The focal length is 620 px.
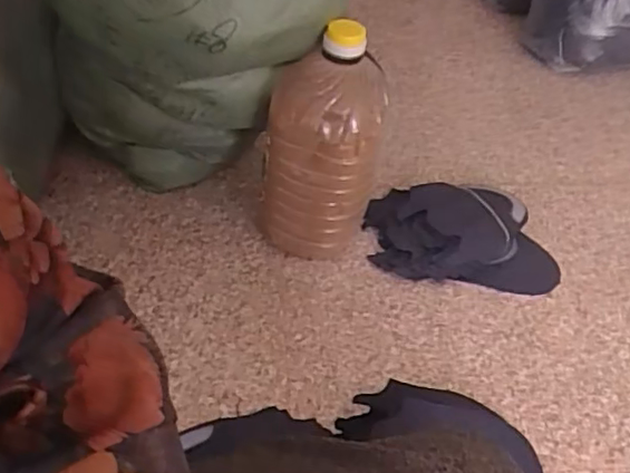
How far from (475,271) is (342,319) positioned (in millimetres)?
241

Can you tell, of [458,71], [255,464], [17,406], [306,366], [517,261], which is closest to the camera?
[17,406]

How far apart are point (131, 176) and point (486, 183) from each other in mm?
676

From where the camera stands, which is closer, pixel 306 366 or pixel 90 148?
pixel 306 366

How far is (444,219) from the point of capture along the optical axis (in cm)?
105.5

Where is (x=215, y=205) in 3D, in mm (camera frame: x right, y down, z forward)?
(-187, -58, 1173)

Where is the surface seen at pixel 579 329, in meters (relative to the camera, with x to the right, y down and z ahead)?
(0.422, 0.149, 1.007)

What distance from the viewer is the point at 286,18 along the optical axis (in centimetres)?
78.2

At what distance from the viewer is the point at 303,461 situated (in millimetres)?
436

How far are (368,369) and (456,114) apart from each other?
589mm

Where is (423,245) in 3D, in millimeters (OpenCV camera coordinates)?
(183, 16, 1059)

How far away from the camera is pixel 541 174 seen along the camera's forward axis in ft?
3.905

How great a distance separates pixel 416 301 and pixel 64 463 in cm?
79.3

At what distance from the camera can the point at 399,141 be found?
124.0 cm

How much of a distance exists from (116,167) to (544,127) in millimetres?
857

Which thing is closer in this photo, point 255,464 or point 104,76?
point 255,464

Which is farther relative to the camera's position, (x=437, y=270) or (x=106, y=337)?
(x=437, y=270)

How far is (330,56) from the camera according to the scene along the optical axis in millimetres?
855

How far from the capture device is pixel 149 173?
46.01 inches

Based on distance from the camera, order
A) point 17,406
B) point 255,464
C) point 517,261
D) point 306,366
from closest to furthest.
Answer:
point 17,406
point 255,464
point 306,366
point 517,261

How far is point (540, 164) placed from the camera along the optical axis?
1201 millimetres

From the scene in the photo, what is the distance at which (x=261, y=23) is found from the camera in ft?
2.605

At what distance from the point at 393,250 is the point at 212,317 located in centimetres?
32.5
